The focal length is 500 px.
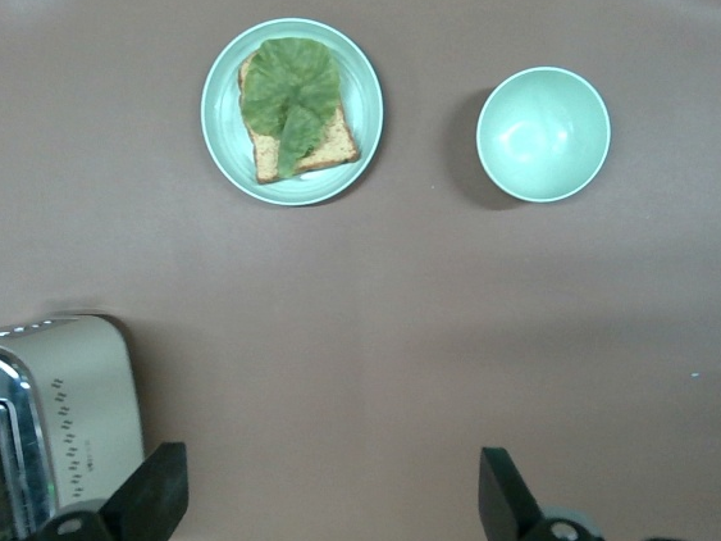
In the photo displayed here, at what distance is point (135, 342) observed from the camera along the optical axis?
0.59 metres

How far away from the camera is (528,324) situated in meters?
0.57

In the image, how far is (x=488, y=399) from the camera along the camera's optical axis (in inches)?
22.85

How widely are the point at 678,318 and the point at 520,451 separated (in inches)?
9.41

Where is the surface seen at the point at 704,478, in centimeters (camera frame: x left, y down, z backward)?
(-41.2, 24.9, -57.6)

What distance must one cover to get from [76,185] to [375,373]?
415 mm

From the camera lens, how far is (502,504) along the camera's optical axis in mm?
121

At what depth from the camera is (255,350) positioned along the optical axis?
58.9 cm

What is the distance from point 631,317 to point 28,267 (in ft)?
2.34

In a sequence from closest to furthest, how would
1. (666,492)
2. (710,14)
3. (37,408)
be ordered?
1. (37,408)
2. (710,14)
3. (666,492)

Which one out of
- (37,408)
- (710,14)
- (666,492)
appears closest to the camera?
(37,408)

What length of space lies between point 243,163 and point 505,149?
0.953ft

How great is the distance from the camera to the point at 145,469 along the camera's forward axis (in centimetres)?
12.9

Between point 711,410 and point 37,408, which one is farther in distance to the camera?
point 711,410

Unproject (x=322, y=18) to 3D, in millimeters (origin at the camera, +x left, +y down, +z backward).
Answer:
(42, -279, -557)

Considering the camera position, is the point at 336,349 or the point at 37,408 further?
the point at 336,349

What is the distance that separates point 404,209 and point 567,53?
9.75 inches

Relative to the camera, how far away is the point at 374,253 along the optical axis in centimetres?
57.4

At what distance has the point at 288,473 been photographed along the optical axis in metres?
0.60

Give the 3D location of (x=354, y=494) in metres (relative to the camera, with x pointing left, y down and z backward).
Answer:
(0.008, 0.273, -0.596)

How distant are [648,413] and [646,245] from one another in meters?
0.20

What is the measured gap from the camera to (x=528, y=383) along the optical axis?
0.58 m

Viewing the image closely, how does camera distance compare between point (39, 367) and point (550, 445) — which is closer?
point (39, 367)
